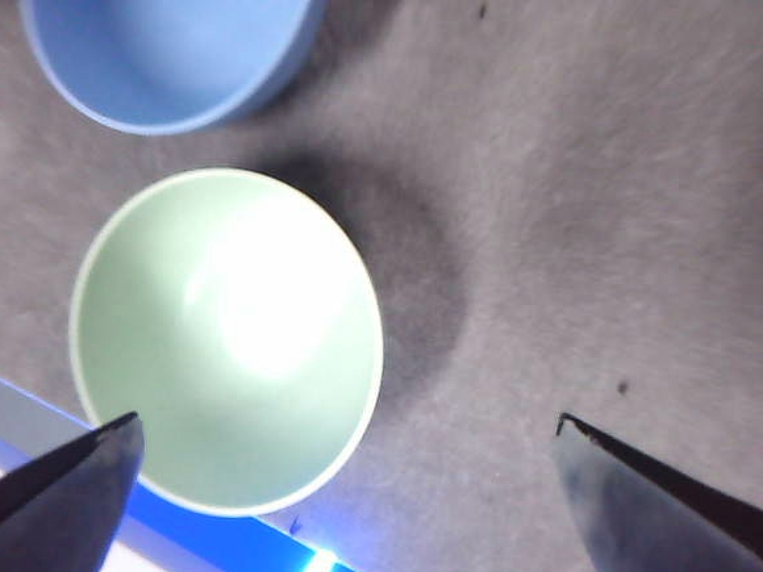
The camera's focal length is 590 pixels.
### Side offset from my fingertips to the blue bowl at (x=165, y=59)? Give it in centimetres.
9.0 cm to the left

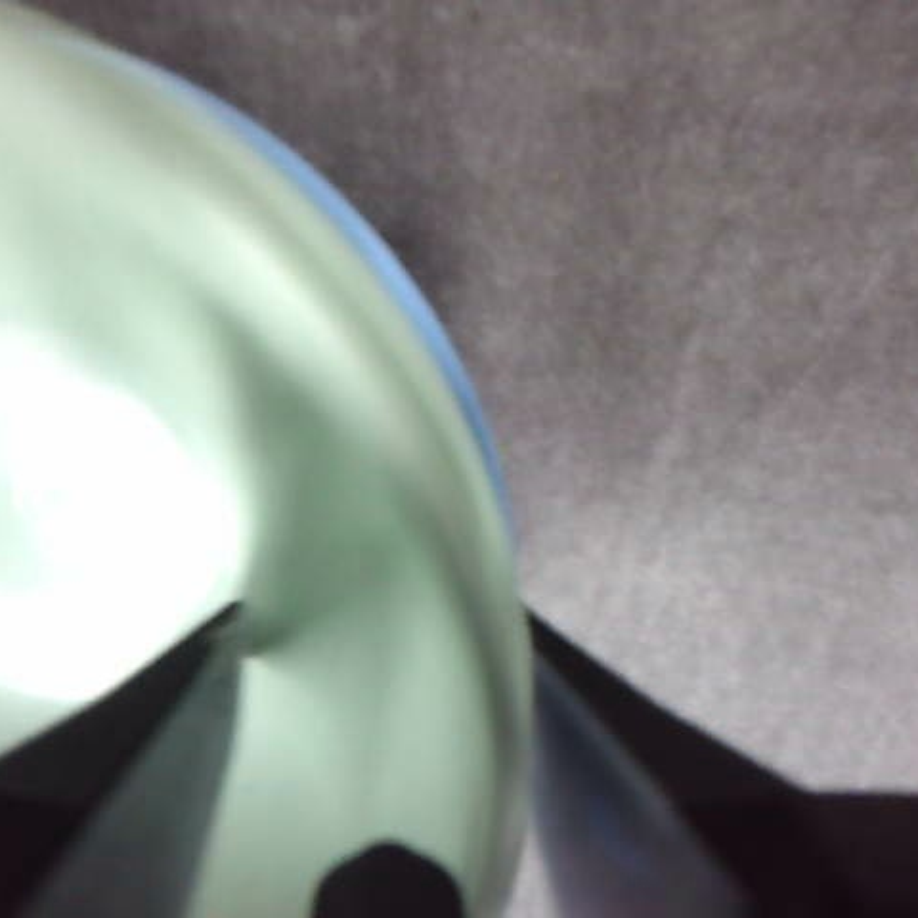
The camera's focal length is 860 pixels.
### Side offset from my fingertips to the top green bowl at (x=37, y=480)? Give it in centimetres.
5.9 cm to the left

